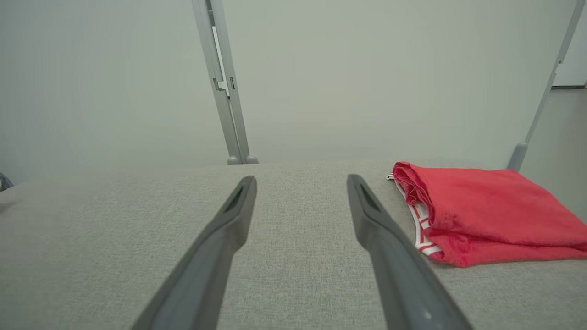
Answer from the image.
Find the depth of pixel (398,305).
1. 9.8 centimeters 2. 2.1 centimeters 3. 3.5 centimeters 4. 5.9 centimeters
4. 5.9 centimeters
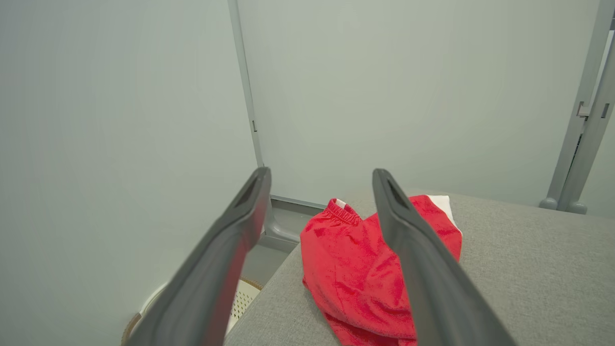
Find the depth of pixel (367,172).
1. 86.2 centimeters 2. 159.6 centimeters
1. 86.2 centimeters
